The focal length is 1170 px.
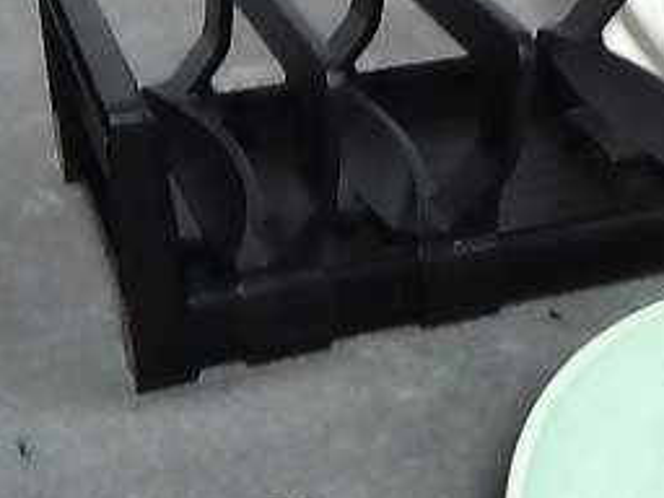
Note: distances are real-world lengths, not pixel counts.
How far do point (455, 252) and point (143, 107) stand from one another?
0.10 metres

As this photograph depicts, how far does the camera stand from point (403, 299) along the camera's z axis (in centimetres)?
31.1

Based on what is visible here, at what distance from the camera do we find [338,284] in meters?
0.30

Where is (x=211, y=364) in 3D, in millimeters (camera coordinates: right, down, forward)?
(-31, 30, 298)

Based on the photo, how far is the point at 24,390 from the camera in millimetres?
290

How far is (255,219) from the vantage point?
0.30 metres

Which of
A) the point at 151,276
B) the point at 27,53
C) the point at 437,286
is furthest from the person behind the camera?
the point at 27,53

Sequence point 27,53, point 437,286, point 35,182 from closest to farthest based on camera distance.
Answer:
point 437,286
point 35,182
point 27,53

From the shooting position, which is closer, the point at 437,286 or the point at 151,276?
the point at 151,276

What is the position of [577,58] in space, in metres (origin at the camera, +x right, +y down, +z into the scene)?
(0.082, -0.064, 0.402)

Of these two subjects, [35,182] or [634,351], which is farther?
[35,182]

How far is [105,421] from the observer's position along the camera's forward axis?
0.927 feet

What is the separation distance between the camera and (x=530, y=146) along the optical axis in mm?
377

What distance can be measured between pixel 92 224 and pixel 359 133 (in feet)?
0.28

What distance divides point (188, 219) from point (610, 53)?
15.9cm

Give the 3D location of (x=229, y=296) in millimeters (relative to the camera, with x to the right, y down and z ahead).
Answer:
(-25, 12, 291)

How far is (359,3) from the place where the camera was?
0.38 m

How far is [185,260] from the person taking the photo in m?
0.31

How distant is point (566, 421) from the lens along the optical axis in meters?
0.26

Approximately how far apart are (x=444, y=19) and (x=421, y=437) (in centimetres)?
11.6

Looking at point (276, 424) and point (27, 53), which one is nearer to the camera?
point (276, 424)

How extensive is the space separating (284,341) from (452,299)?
0.05 m

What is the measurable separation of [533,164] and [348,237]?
0.251ft
